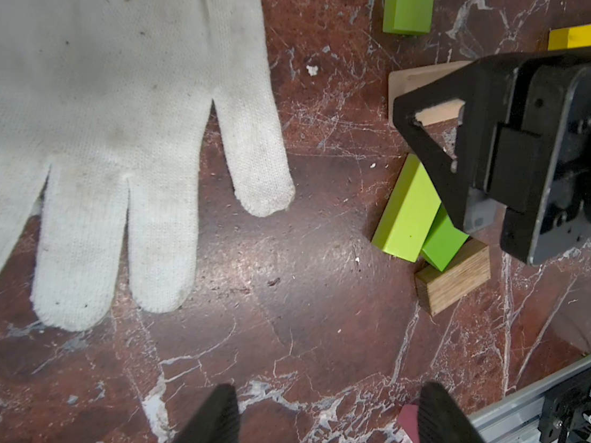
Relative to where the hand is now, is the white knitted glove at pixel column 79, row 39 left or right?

left

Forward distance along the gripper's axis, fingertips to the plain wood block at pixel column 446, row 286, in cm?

14.1 cm

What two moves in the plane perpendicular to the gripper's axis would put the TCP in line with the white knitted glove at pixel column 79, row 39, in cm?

left by 9.4 cm, then up by 7.7 cm

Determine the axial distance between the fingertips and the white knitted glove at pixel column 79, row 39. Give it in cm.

8.4 cm

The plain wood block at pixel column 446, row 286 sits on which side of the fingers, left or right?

right

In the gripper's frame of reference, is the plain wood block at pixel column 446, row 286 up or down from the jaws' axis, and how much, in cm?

down by 8.0 cm

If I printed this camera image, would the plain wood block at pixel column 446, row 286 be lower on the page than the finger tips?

no

